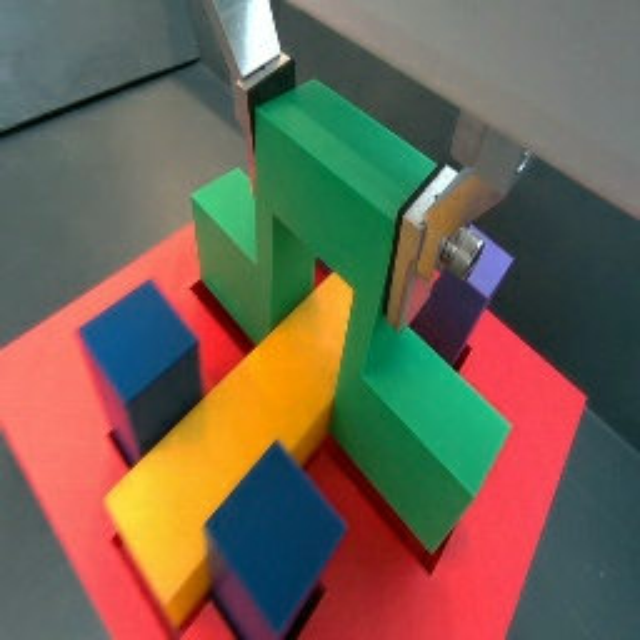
Q: How long would a straight line from the point at column 31, row 401 to the point at column 211, row 141 be, in centimetres? Just the number.
A: 26.2
Q: Tell me by how much the point at column 551, row 236 is farther from the camera than the point at column 123, row 466. Use centimetres. Just the number.
A: 11.0
Q: Which is further off, the point at column 311, row 166 or the point at column 543, row 533?
A: point at column 543, row 533
Q: The point at column 211, row 141 and the point at column 31, row 401: which of them is farther from the lens?
A: point at column 211, row 141
Q: Depth of the point at column 518, row 248 from the viewer, in centimetres? Just the number.
A: 29.5
Q: What is the true 3D distance from the point at column 123, row 466 to the point at column 543, row 533, in centimetres? Just the number.
A: 24.3
